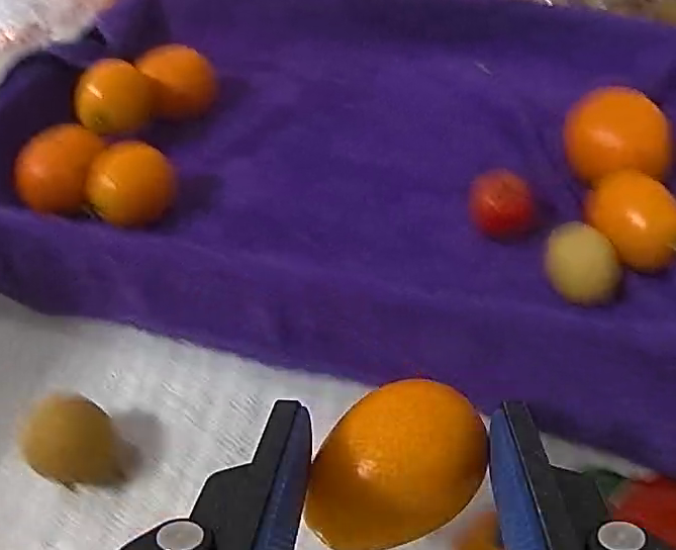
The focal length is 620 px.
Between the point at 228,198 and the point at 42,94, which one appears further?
the point at 42,94

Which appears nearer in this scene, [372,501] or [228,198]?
[372,501]

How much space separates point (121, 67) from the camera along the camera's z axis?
24.6 cm

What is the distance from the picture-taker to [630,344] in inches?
5.60

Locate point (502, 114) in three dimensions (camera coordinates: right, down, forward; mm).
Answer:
(72, -71, 261)

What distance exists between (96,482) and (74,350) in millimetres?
52

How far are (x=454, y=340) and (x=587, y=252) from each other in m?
0.057

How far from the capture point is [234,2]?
0.324 m

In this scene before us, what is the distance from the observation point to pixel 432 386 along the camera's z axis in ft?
0.415

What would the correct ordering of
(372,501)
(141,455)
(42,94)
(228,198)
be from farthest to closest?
(42,94) > (228,198) > (141,455) > (372,501)

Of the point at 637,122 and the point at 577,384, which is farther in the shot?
the point at 637,122

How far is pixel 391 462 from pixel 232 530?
41 mm

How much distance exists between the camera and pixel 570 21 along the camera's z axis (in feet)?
0.898

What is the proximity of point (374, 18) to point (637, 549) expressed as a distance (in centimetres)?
29.0

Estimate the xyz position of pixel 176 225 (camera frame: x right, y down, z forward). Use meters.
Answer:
(-0.062, -0.018, 0.231)

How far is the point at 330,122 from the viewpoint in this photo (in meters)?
0.268

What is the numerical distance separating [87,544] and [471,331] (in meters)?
0.121

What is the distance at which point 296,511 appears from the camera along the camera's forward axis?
10.0 centimetres

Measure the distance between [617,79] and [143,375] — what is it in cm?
24.3

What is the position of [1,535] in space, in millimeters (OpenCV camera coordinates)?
(-101, 77, 154)

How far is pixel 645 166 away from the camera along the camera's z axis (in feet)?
0.663

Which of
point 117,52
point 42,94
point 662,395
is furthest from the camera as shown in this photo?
point 117,52

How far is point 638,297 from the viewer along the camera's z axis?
0.183 meters
